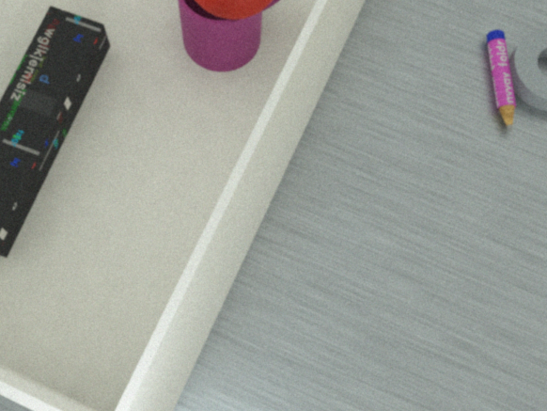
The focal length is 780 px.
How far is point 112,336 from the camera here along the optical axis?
0.591m

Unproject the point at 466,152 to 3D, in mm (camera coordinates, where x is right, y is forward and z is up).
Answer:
(159, 651, 44)

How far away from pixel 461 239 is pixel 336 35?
0.627 feet

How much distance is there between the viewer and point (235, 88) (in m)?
0.655

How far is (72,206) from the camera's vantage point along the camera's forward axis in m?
0.619

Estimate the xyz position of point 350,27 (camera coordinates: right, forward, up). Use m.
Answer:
(0.065, 0.659, 0.150)

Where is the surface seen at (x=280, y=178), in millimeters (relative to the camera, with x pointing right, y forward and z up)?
(6, 626, 22)

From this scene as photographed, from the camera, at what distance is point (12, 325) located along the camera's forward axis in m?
0.590

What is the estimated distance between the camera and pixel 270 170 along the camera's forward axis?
527 millimetres

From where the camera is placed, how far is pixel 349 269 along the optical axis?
0.618 metres

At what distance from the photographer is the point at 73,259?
60.7 centimetres

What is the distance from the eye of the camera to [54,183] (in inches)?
24.55

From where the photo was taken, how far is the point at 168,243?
0.614 m
